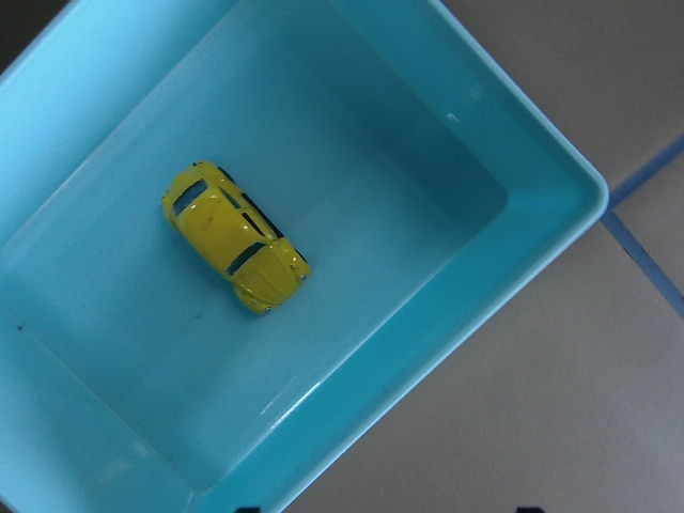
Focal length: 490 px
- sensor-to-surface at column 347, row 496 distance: 35.4 cm.
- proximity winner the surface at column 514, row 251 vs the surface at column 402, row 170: The surface at column 514, row 251.
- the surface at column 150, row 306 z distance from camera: 34.1 cm.
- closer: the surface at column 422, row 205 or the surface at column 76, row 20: The surface at column 76, row 20.
